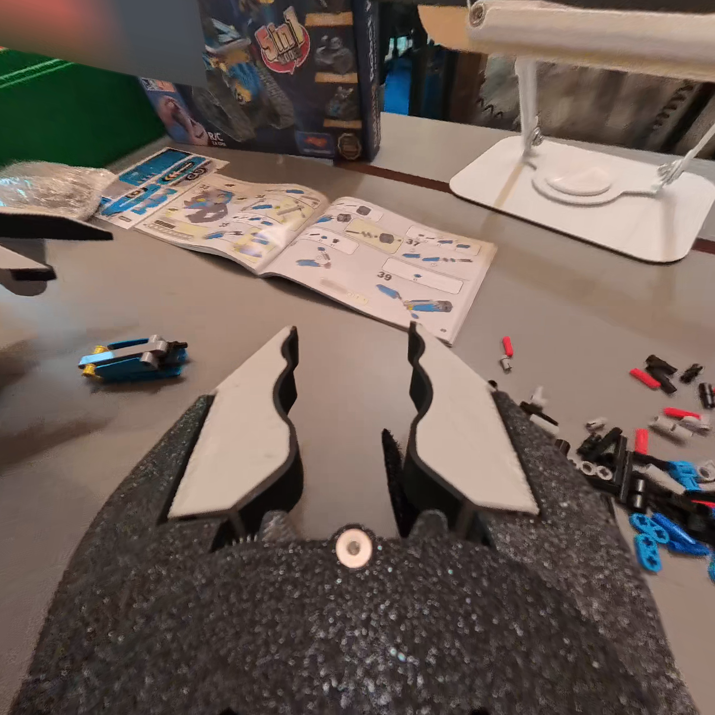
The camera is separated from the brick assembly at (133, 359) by 8.2in.
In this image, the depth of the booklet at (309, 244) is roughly 11.0in.
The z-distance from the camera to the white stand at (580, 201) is 11.6in.
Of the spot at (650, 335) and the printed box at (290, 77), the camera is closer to the spot at (650, 335).
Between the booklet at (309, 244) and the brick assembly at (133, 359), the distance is 6.7in.
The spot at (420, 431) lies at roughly 3.1in from the camera.
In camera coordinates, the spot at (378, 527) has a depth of 6.4in.
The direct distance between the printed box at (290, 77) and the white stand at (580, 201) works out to 13.1in.
